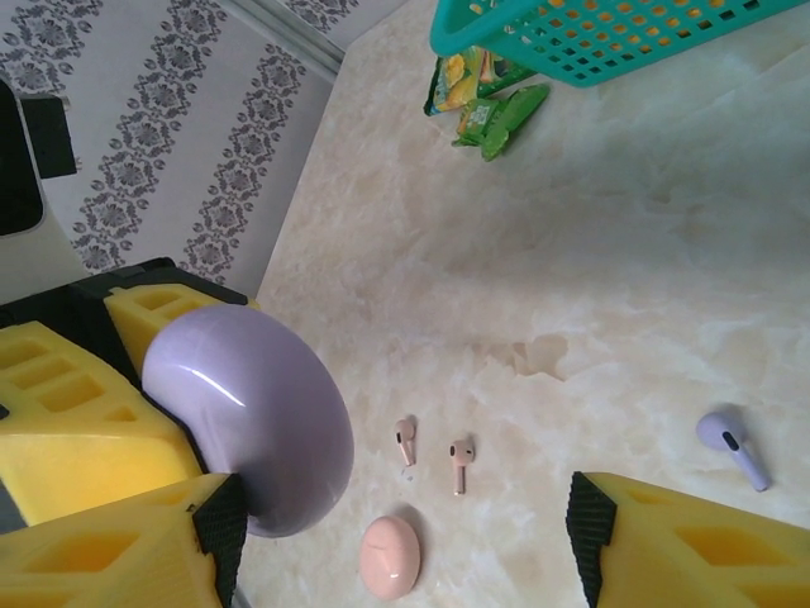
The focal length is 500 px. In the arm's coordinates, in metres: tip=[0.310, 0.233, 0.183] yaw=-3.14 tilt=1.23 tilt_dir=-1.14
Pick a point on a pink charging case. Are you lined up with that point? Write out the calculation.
Pink charging case: pixel (390, 557)
Where the gripper would land if it went straight down: (753, 560)
Offset right in the picture ≈ -0.194 m
Offset up in the picture ≈ 0.017 m
Picture right, in the arm's axes = (cos(yaw), sin(yaw)) = (cos(-3.14), sin(-3.14)) = (-1.000, -0.002)
Picture up, in the arm's axes = (-sin(yaw), cos(yaw)) = (0.002, -1.000)
Move = offset right × picture right + offset up × picture up = -0.194 × (-1.000, -0.002) + 0.017 × (0.002, -1.000) = (0.194, -0.017) m
New position = tip + move = (0.310, 0.233) + (0.194, -0.017) = (0.504, 0.216) m
Distance to move = √(0.194² + (-0.017)²) = 0.195 m
Lined up (within 0.02 m)? 0.195 ≥ 0.02, so no
